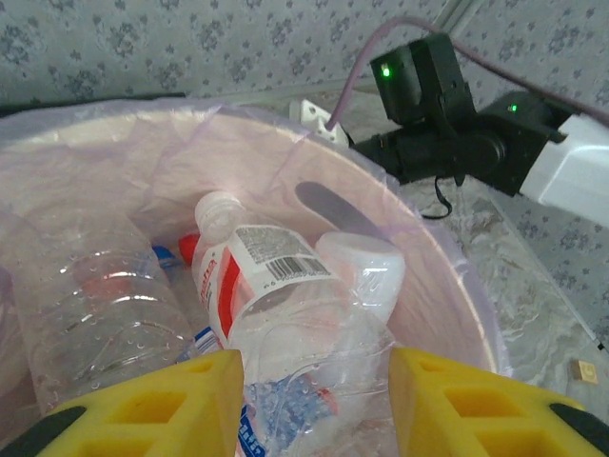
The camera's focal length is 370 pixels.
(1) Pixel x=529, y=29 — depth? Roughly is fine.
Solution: 64cm.
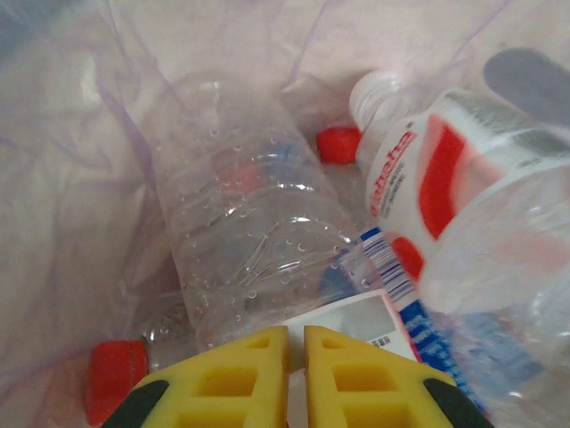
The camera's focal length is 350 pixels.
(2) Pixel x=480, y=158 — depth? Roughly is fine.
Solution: 9cm.
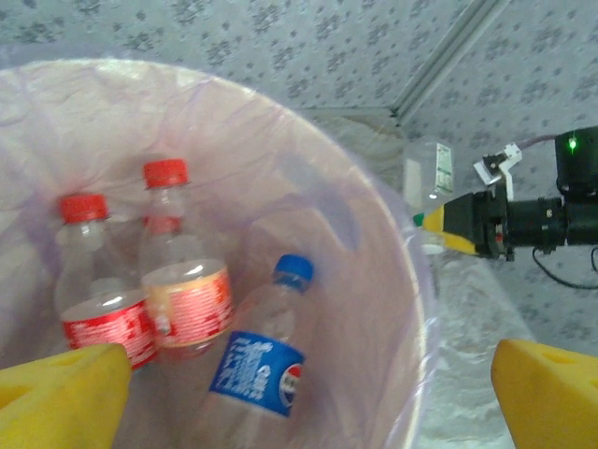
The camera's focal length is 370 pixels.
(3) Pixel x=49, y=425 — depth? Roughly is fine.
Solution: 7cm.
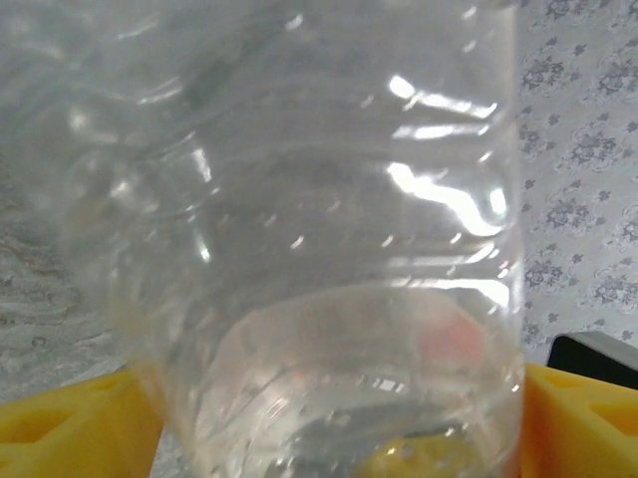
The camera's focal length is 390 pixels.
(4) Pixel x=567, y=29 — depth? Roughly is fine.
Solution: 47cm.
